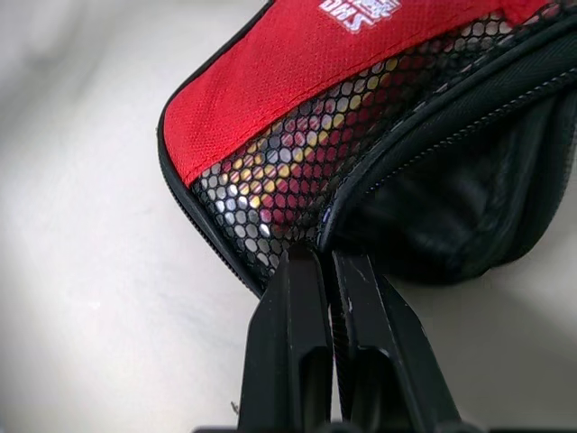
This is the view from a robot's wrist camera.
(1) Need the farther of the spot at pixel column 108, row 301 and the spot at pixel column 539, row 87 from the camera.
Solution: The spot at pixel column 108, row 301
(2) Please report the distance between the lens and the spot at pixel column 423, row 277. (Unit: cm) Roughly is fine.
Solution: ~11 centimeters
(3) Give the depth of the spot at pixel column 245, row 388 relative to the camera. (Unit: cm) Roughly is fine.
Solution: ~6 centimeters
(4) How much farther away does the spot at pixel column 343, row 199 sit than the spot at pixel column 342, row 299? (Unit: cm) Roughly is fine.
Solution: ~2 centimeters
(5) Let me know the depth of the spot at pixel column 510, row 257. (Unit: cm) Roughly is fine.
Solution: ~10 centimeters
